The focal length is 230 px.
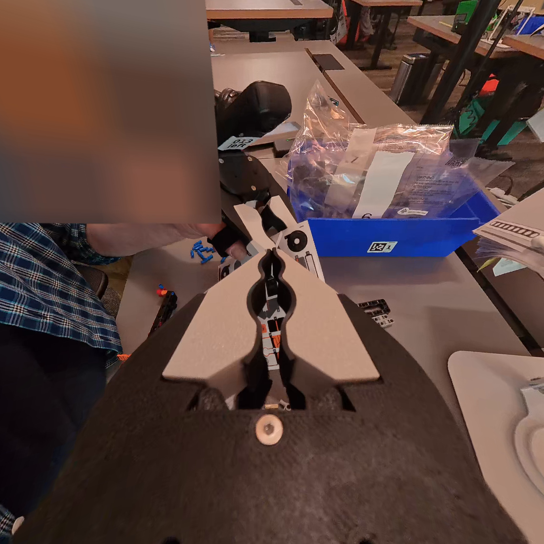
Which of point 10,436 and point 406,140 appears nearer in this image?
point 10,436

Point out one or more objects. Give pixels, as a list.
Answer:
- small sticker [272,284]

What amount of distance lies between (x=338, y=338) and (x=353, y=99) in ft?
3.330

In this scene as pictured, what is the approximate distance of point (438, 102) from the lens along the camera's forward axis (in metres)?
0.752

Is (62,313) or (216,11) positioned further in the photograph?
(216,11)

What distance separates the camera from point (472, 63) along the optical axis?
162.2cm

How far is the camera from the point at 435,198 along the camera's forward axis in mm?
288

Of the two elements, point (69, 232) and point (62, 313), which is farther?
point (69, 232)

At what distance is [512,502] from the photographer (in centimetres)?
22.9

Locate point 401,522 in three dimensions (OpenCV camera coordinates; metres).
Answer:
(0.022, 0.042, 0.038)

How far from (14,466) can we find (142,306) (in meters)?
0.198

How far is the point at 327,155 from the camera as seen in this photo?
0.381 m

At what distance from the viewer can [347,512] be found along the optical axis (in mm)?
39

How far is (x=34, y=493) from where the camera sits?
0.197 meters

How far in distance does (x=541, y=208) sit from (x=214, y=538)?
369 mm

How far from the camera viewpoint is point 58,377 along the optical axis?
0.243m

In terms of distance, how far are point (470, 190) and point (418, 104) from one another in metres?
3.310

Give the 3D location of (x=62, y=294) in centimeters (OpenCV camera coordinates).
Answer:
(-25.2, 2.7, 27.5)
